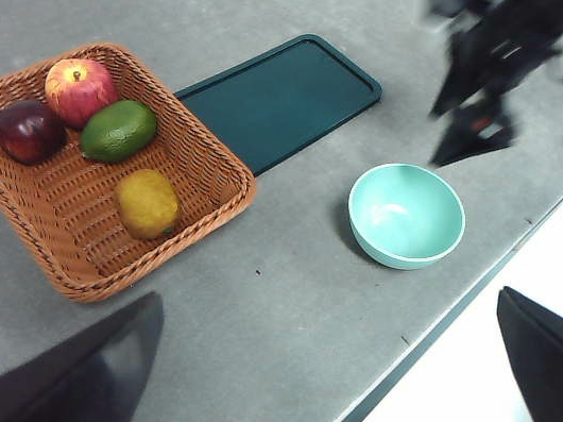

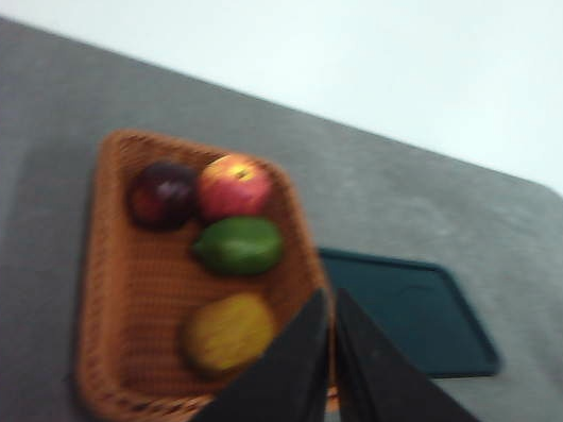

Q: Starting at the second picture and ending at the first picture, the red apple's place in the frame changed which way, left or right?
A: Left.
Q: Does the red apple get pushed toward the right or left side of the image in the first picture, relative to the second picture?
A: Left.
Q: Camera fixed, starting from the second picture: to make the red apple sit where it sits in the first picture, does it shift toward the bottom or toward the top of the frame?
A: Toward the top.
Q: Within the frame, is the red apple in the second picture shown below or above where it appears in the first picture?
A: Below.
